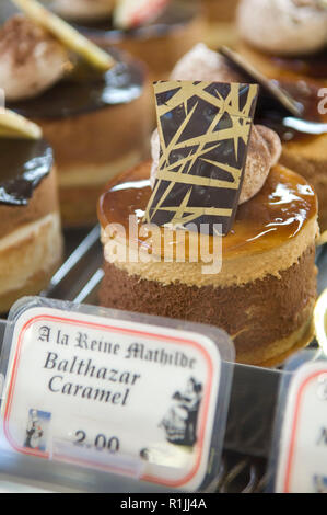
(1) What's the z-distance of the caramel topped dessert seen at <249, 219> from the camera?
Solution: 0.332 m
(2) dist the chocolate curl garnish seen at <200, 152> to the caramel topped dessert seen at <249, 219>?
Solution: 0.032 m
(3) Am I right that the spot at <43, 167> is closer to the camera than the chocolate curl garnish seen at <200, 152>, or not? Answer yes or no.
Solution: no
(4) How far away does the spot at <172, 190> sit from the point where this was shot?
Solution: 0.319 m
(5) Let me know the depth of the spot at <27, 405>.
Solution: 0.293 m
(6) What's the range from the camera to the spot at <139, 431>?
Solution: 0.284 m
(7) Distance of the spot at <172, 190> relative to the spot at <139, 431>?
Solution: 0.079 m
